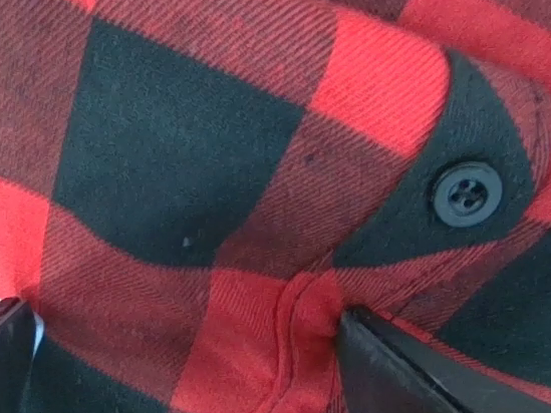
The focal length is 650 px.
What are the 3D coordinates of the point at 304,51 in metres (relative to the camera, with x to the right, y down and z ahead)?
(0.004, -0.026, 0.113)

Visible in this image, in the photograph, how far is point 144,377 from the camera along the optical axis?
0.142 m

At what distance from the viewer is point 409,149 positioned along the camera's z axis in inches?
4.68

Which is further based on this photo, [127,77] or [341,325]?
[341,325]

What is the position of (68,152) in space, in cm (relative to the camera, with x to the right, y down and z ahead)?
(-4.0, -1.0, 12.1)

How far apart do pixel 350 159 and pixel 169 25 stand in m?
0.039

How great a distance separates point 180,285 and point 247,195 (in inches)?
1.01

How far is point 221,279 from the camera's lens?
134 millimetres

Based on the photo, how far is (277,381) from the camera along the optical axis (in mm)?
142

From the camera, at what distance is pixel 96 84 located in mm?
116

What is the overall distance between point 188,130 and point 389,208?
0.130 feet

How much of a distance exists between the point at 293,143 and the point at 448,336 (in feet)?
0.185

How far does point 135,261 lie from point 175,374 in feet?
0.098

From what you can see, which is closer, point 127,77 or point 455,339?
point 127,77

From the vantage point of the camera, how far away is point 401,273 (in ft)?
0.438

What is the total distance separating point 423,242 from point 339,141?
0.027m

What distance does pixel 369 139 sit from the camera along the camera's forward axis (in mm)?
118

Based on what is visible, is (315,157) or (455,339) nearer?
(315,157)

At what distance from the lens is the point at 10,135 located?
12.1 centimetres

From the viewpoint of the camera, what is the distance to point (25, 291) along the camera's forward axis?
0.441ft

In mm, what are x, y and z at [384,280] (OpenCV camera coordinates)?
(21, 15, 134)
